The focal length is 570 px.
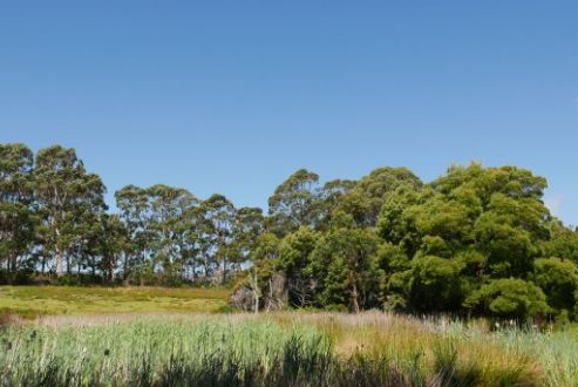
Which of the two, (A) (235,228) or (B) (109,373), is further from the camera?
(A) (235,228)

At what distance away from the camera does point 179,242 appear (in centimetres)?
7075

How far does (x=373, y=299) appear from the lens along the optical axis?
106 feet

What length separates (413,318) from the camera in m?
17.4

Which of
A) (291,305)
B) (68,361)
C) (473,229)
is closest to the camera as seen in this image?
(68,361)

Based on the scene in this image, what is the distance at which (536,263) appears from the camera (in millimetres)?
22829

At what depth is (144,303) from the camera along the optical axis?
38.8 metres

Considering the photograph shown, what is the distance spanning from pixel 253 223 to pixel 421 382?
2469 inches

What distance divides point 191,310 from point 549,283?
20393mm

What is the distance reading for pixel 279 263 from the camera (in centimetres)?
3616

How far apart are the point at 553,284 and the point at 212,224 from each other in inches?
2059

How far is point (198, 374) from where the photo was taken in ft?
24.2

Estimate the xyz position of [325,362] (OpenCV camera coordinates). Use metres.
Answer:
(0.52, 2.44, 8.05)

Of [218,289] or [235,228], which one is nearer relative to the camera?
[218,289]

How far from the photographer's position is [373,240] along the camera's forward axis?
31.4 metres

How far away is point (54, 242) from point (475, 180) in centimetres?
4814

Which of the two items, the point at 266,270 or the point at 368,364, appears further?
the point at 266,270

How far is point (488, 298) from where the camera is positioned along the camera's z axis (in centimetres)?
2175

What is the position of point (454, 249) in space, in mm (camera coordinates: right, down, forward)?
(6726, 2280, 23132)

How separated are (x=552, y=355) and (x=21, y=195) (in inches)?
2530

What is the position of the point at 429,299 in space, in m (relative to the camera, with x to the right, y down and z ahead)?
(6.17, 4.67, 24.82)

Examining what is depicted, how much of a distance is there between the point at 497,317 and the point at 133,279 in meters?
51.1

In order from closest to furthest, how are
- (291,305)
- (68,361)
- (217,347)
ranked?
(68,361), (217,347), (291,305)
